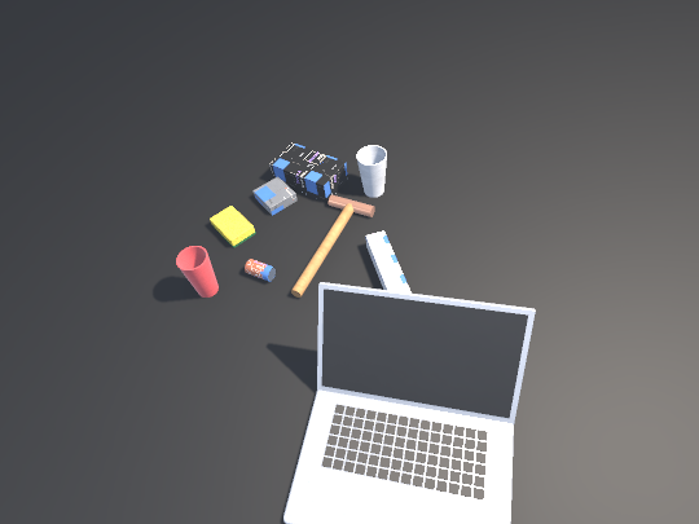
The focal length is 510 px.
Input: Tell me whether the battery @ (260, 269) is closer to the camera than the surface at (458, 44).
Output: yes
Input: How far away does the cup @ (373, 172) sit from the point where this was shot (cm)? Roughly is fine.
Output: ~118 centimetres
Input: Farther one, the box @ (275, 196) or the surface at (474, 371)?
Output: the box @ (275, 196)
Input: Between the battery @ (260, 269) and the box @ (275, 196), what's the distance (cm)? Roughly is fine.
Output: ~23 centimetres
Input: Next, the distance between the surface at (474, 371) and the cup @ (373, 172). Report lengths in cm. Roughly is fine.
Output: ~53 centimetres
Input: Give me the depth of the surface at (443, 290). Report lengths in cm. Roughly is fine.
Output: ~107 centimetres
